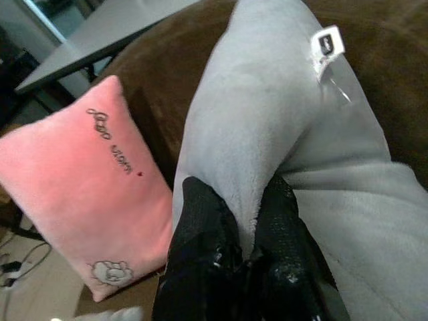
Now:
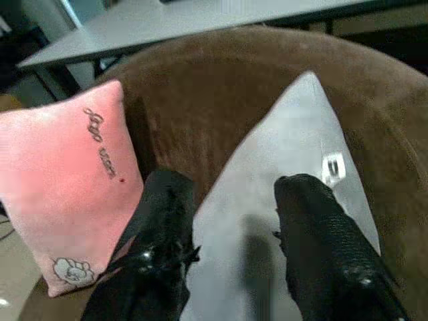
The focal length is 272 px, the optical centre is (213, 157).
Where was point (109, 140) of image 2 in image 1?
[118, 135]
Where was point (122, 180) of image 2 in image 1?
[140, 174]
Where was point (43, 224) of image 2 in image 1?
[73, 231]
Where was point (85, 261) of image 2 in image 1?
[122, 260]
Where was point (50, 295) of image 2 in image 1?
[96, 300]
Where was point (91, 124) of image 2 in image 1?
[97, 124]
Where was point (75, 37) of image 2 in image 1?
[62, 50]
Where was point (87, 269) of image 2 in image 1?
[125, 268]
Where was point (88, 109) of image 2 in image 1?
[91, 109]
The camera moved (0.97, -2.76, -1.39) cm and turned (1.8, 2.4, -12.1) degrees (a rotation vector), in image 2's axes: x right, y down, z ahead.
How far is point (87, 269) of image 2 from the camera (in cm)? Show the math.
In image 1: (125, 268)
Lens distortion: small
Without the rotation = (125, 268) rotated by (-1.8, -2.4, 12.1) degrees = (88, 257)
Shift in y = 257 - 269 = -12 px
Pixels from centre = 257 - 157 = 100 px
Depth = (focal length · move down - pixels from centre · move ahead) / shift = (272 · (-2.76) - 100 · (-1.39)) / (-12) = (-750.72 - (-139)) / (-12) = -611.72 / (-12) = 51.0 cm
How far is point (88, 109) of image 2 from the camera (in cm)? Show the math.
In image 1: (91, 109)
Lens distortion: small
Without the rotation = (91, 109) rotated by (-1.8, -2.4, 12.1) degrees = (90, 91)
Shift in y = 91 - 109 = -18 px
Pixels from centre = 91 - 157 = -66 px
Depth = (focal length · move down - pixels from centre · move ahead) / shift = (272 · (-2.76) - (-66) · (-1.39)) / (-18) = (-750.72 - 91.74) / (-18) = -842.46 / (-18) = 46.8 cm
